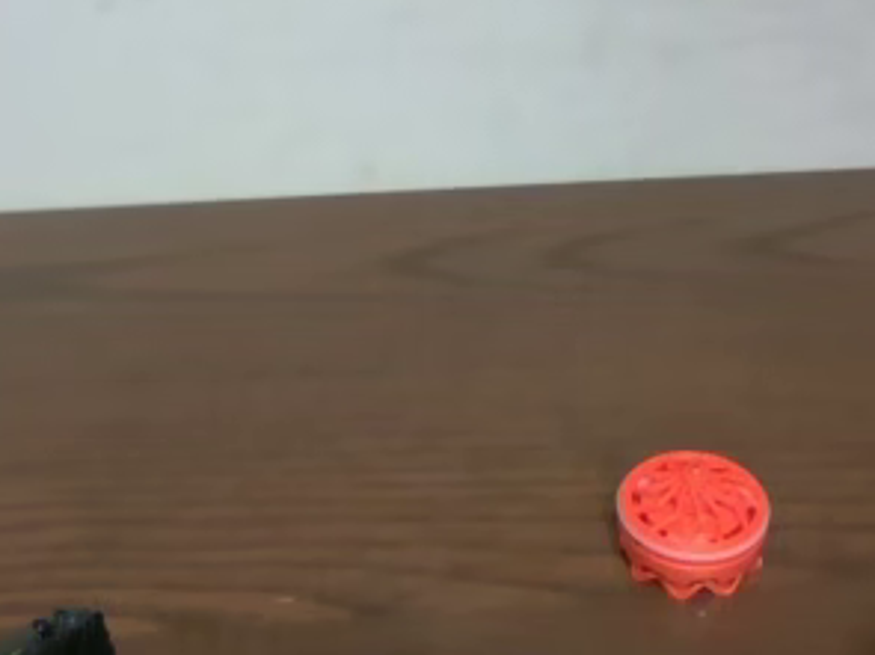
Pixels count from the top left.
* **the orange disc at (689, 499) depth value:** 333 millimeters
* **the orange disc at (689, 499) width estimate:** 50 millimeters
